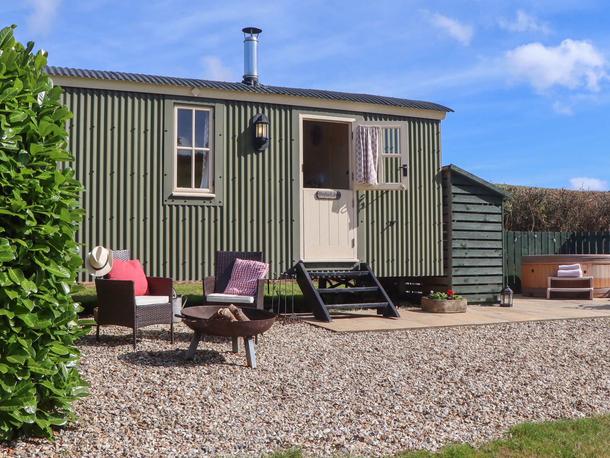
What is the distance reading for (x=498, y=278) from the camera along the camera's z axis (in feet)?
30.3

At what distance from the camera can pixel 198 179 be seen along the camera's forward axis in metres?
7.41

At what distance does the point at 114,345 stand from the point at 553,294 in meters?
8.75

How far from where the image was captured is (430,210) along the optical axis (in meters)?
8.67

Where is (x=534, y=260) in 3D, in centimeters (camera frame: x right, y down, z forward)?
(459, 62, 1093)

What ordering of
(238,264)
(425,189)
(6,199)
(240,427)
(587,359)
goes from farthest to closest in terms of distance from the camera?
(425,189) → (238,264) → (587,359) → (240,427) → (6,199)

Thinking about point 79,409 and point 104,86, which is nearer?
point 79,409

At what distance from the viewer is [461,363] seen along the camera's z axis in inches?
186

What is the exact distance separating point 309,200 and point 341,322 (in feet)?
6.31

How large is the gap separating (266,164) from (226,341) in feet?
10.0

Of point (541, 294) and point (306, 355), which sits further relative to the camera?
point (541, 294)

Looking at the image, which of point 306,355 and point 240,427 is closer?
point 240,427

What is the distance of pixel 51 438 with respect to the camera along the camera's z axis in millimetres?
2705

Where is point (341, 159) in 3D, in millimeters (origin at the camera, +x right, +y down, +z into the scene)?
(651, -1238, 9713)

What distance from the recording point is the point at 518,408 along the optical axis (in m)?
3.53

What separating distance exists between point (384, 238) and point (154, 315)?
4.17 metres

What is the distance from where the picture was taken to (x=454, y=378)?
166 inches

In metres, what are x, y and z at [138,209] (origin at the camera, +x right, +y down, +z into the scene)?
(-2.17, -0.26, 7.05)

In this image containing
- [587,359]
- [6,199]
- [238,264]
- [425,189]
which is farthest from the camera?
[425,189]

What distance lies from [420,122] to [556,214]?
702cm

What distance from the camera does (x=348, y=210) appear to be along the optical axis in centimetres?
813

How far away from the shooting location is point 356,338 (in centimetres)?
590

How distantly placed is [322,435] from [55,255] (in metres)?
1.69
